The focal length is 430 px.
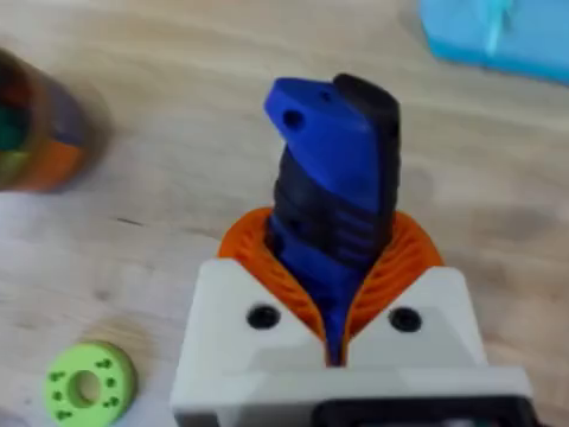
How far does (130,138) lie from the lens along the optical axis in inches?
20.77

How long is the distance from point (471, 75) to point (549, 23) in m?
0.102

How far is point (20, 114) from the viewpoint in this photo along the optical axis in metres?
0.496

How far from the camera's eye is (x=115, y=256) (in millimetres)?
511

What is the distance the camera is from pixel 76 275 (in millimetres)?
513

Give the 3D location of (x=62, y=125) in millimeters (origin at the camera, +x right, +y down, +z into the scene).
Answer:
(-225, -90, 461)

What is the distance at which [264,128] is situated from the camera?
0.510 meters

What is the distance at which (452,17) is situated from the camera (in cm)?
43.6

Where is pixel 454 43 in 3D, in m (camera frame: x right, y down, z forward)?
(0.187, -0.188, 0.461)

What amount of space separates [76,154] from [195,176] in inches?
4.98

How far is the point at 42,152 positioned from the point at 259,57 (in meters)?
0.253

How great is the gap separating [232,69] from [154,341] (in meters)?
0.324

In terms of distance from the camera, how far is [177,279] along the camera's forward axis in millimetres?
500

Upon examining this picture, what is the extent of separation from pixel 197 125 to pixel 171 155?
4.7 cm

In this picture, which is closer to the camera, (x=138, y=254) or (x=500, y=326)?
(x=500, y=326)

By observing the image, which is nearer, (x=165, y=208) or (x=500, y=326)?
(x=500, y=326)

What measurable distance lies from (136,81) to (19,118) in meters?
0.130

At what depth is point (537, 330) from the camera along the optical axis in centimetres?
45.1

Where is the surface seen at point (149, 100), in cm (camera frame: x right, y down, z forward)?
(-15.9, -13.5, 53.1)

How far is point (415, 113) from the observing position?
49.7cm
